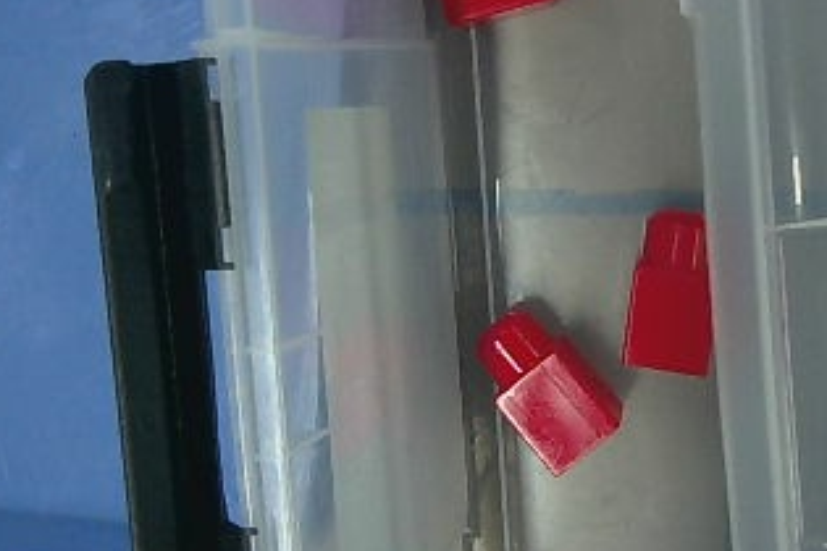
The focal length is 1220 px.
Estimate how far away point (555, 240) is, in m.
0.47
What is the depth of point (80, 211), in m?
0.48
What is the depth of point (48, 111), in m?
0.47
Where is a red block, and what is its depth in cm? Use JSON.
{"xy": [557, 400], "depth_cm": 43.8}
